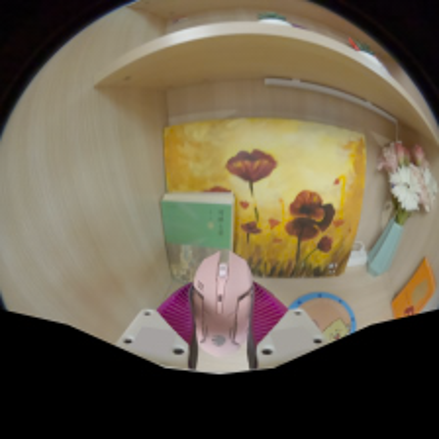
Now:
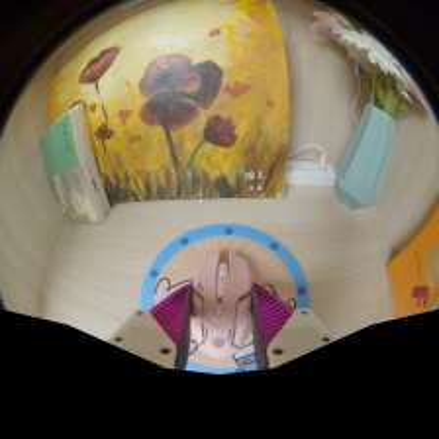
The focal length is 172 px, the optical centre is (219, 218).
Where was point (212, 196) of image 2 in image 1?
[309, 276]
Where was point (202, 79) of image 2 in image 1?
[325, 215]
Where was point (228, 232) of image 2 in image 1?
[319, 296]
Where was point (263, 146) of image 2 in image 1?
[341, 251]
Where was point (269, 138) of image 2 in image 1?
[345, 247]
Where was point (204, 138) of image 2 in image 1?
[317, 247]
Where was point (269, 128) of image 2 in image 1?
[346, 242]
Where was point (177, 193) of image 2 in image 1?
[290, 274]
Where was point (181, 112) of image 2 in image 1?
[310, 232]
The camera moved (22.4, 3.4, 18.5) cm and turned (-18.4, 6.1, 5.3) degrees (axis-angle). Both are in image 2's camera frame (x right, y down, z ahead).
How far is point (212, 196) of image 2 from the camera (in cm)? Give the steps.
Match in image 1: (309, 276)
Lens distortion: too large to triangulate
Depth ≈ 28.3 cm
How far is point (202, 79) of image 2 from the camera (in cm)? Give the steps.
Match in image 1: (325, 215)
Lens distortion: too large to triangulate
Depth ≈ 16.2 cm
